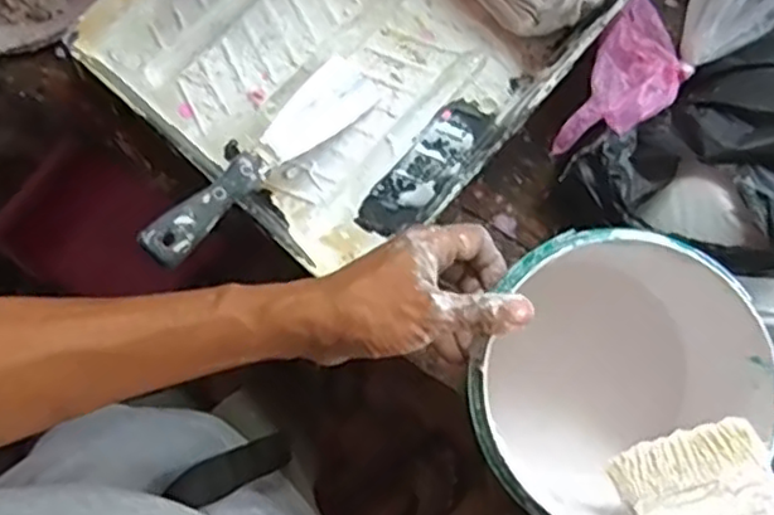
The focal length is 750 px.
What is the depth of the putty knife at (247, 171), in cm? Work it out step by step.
Edges: (157, 262), (362, 72)
True size across the line of sight ~ 19.9 cm
Size in pixels = sqrt((362 - 157)**2 + (262 - 72)**2) = 280 px
Depth = focal length * true size / size in pixels = 750 * 19.9 / 280 = 53.3 cm
